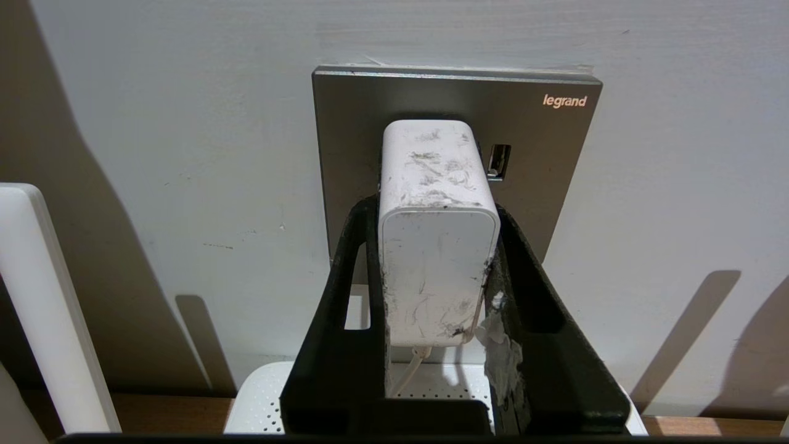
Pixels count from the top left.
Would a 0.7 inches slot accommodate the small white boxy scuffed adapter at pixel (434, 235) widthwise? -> No
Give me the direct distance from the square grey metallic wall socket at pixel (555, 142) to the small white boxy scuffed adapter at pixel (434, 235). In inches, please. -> It's about 2.4 inches.
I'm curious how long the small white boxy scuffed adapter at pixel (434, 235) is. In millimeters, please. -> Roughly 71 millimeters.
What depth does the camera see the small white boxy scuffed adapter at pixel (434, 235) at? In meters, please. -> I'd estimate 0.103 meters.
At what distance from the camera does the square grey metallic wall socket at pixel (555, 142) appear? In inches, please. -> 5.2 inches.
